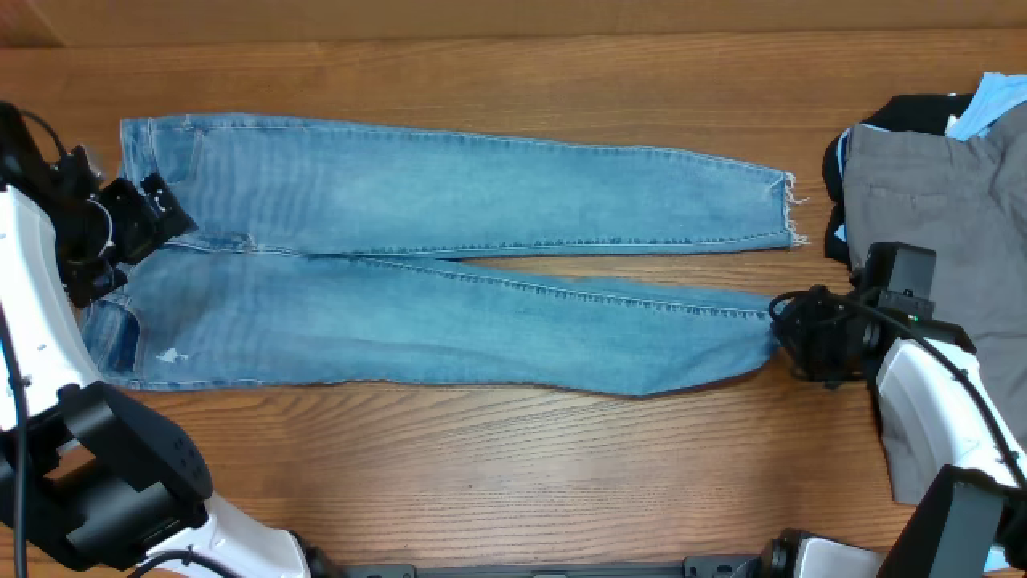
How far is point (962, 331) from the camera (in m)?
0.619
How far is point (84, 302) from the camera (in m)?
0.708
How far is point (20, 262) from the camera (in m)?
0.475
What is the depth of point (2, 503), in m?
0.419
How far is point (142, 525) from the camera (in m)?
0.471
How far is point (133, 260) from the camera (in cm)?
69.5
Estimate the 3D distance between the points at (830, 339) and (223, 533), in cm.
58.6
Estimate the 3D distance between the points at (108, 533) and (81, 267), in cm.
31.7
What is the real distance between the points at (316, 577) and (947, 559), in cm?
52.1
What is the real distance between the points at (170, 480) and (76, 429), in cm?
6.9
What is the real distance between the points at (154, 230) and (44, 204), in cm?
13.8
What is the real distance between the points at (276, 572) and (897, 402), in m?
0.533
